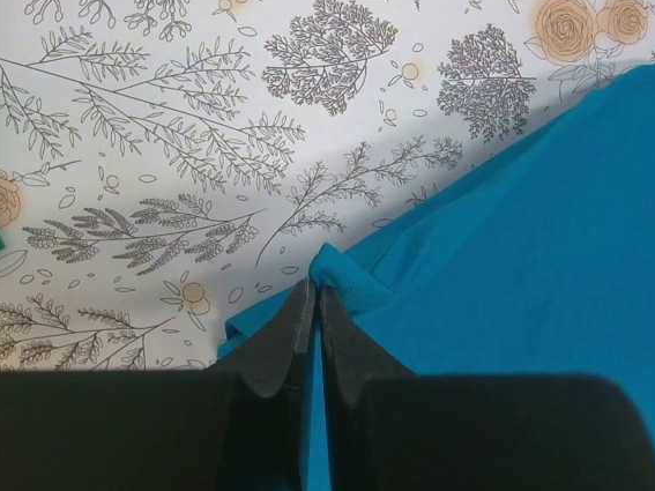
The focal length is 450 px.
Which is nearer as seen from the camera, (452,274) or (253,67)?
(253,67)

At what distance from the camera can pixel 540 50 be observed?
0.257 metres

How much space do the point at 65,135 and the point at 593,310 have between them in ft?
1.006

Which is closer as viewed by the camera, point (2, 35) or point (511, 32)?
point (2, 35)

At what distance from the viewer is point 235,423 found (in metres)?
0.037

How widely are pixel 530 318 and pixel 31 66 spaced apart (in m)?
0.293

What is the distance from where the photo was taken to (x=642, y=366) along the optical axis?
286mm

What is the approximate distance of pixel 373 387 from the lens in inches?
1.28

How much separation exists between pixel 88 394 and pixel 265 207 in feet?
0.672

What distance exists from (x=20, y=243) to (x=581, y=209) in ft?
0.987

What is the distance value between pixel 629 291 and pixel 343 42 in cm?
22.6

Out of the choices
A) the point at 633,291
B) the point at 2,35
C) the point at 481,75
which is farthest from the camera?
the point at 633,291

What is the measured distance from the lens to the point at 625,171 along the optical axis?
268 millimetres

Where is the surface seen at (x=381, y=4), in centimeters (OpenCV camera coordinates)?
(2.9, -12.8, 23.7)

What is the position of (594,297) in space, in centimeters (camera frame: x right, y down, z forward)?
(16.0, 3.1, 27.3)

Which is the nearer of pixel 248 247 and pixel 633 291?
pixel 248 247

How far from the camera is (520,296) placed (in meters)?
0.263

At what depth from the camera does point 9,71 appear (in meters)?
0.206

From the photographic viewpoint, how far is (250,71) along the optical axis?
227mm

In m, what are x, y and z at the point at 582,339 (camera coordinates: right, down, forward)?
(0.154, 0.056, 0.275)

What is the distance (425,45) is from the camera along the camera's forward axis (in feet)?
0.799

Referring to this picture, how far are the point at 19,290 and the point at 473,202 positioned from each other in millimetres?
227

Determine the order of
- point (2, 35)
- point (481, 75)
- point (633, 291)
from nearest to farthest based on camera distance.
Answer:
point (2, 35) < point (481, 75) < point (633, 291)
